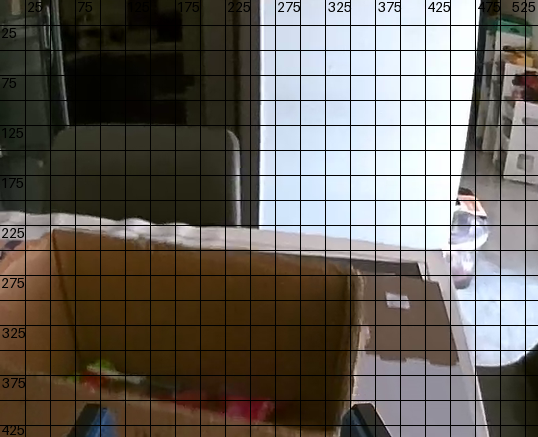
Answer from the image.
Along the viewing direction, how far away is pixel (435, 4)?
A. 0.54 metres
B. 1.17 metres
B
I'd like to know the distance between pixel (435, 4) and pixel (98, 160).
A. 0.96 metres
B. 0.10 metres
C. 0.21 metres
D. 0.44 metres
A
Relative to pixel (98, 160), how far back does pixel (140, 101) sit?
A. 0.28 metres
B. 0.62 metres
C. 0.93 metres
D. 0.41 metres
C
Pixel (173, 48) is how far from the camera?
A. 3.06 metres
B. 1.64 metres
B
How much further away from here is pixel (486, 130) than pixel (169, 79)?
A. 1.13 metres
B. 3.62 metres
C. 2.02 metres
C
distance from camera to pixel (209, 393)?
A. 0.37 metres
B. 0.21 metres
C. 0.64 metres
A
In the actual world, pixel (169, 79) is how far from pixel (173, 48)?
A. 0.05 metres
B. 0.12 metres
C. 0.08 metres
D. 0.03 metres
B
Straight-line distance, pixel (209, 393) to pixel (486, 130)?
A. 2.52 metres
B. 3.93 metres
B
